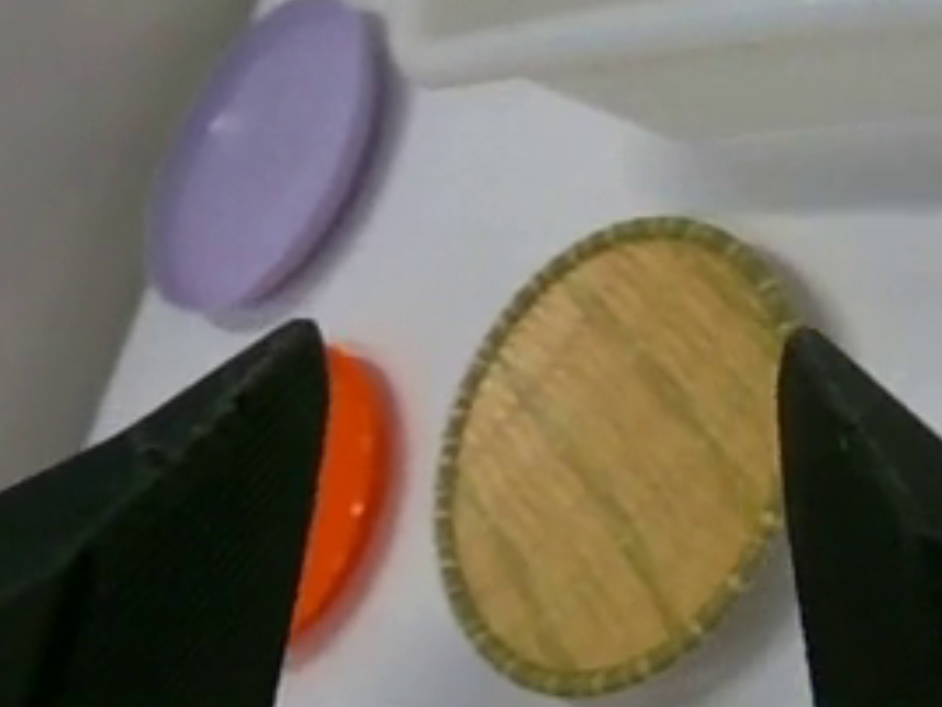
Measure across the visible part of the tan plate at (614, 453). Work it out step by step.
Physical size: about 17.5 cm
Edges: (595, 693), (627, 225)
Size in the image = sqrt((627 - 595)^2 + (693 - 225)^2) = 469 px
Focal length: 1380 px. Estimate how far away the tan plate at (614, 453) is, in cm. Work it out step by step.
Distance = focal length * physical size / size in the image = 1380 * 17.5 / 469 = 51.5 cm
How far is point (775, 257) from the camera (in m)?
0.509
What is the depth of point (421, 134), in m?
0.708
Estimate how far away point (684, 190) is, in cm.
55.7
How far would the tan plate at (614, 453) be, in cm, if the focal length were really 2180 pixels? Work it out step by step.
Distance = focal length * physical size / size in the image = 2180 * 17.5 / 469 = 81.3 cm
